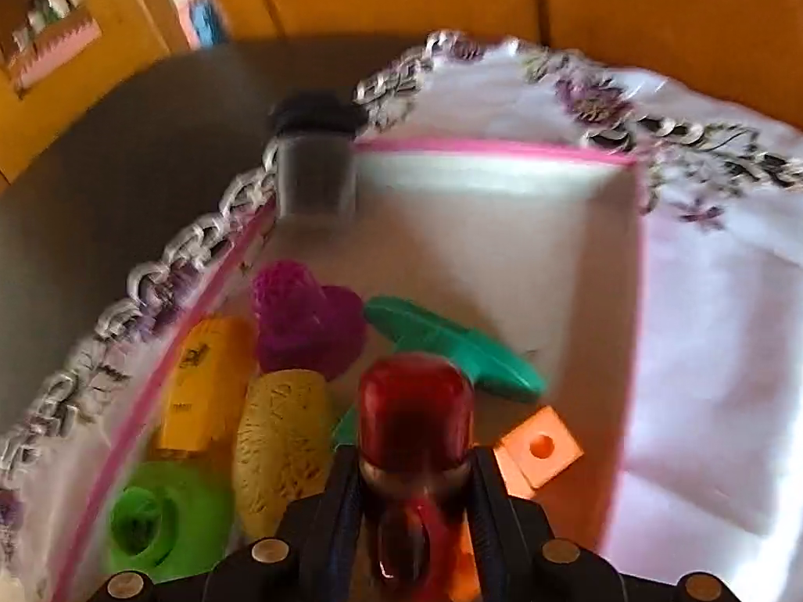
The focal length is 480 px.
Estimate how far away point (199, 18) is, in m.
0.677
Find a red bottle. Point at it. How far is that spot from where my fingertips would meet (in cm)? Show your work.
Where the fingertips would meet: at (417, 465), depth ≈ 12.9 cm
Red bottle: at (417, 401), depth ≈ 11.0 cm
Ahead = object depth - fingertip depth = 11.0 - 12.9 = -1.9 cm
Right of the fingertips ≈ 0.0 cm
Down from the fingertips ≈ -2.1 cm
Total distance = √(ahead² + right² + down²) = √((-1.9)² + 0.0² + (-2.1)²) = 2.8 cm
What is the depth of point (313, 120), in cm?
22.5
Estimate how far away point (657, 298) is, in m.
0.196
